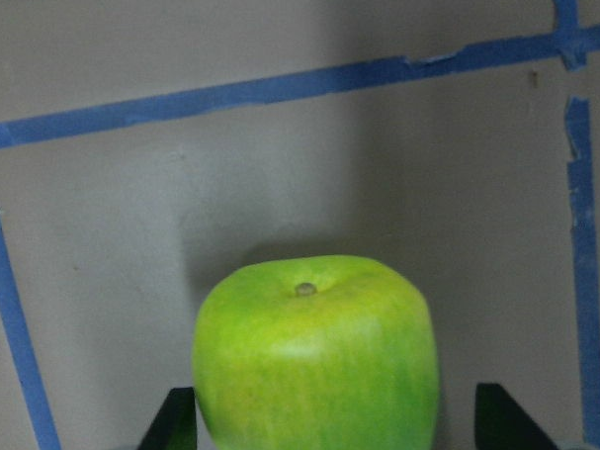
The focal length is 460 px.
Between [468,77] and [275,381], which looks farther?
[468,77]

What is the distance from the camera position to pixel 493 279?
192mm

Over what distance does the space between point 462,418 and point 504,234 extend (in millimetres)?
84

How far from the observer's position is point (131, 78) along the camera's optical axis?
6.94 inches

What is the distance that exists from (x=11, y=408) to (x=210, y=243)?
4.57 inches

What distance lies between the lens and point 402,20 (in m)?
0.174

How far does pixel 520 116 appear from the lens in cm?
18.1

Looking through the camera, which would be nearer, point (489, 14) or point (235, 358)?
point (235, 358)

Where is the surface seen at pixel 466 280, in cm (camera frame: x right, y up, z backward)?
(6.9, -2.3, -19.1)

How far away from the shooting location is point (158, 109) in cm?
17.8

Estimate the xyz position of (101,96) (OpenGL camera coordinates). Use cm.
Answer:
(-7.7, 5.0, -17.7)

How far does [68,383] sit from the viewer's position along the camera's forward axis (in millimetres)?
197

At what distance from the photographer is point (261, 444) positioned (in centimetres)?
13.5

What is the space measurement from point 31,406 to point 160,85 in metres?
0.150

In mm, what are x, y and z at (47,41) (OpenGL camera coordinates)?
(-95, 70, -173)

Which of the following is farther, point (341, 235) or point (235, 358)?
point (341, 235)

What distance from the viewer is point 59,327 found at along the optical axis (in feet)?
0.632

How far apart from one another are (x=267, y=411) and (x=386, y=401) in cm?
3.6

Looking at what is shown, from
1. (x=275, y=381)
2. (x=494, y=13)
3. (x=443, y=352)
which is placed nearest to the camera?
(x=275, y=381)

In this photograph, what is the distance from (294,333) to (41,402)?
5.35 inches

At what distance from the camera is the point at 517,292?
0.193m

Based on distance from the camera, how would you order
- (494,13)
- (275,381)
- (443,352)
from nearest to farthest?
(275,381) → (494,13) → (443,352)

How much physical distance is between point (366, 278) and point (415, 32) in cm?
9.6
